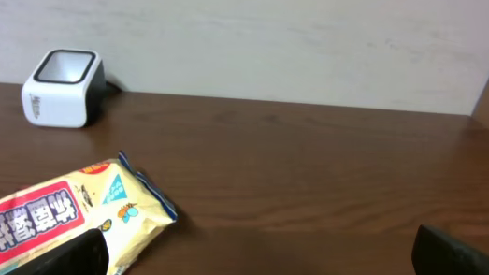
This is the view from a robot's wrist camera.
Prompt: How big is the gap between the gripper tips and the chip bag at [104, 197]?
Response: ~217 millimeters

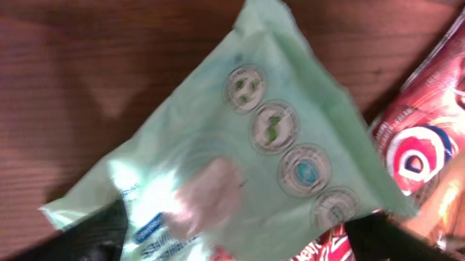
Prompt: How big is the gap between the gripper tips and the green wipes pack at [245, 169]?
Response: ~24 millimeters

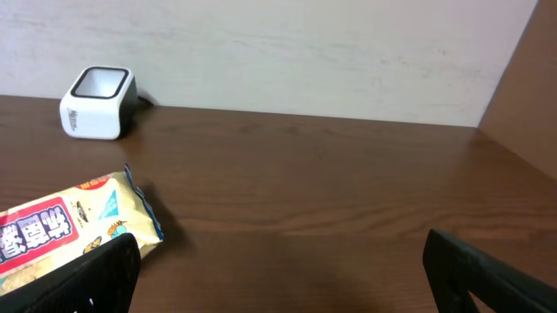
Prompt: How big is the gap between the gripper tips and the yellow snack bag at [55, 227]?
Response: ~226 millimeters

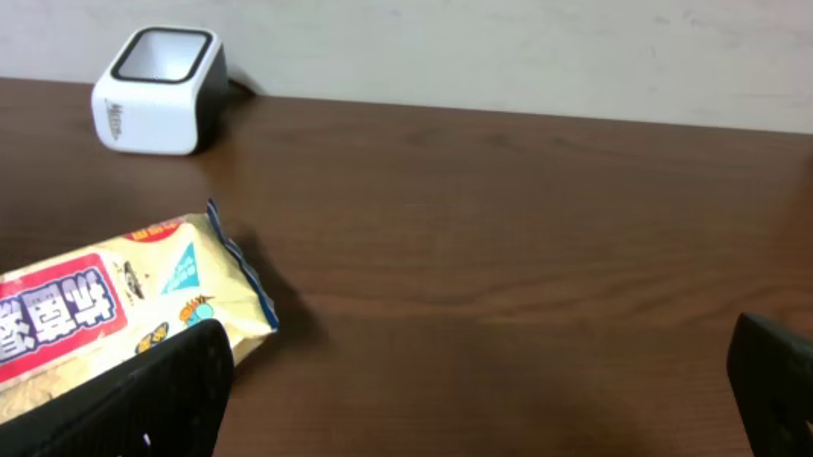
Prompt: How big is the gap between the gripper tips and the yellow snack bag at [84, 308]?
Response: ~225 millimeters

